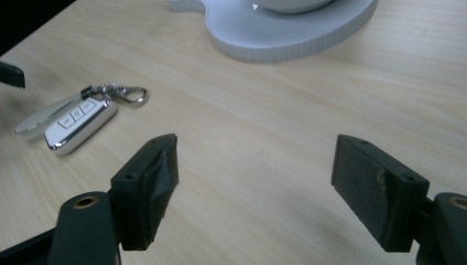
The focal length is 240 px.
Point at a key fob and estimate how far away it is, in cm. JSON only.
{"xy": [75, 126], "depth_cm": 21.6}
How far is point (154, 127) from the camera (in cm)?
21.0
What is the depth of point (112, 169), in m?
0.20
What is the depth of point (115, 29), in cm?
34.2
